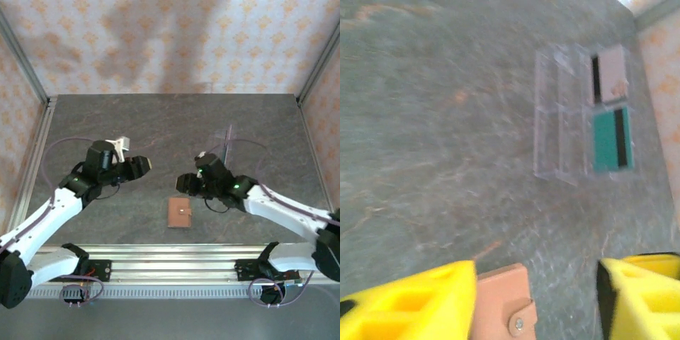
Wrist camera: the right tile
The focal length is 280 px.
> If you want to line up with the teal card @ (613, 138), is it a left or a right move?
right
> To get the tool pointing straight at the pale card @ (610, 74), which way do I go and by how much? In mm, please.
right by 107 mm, up by 22 mm
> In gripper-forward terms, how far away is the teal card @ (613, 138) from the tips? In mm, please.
approximately 294 mm
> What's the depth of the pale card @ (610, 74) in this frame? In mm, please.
approximately 404 mm
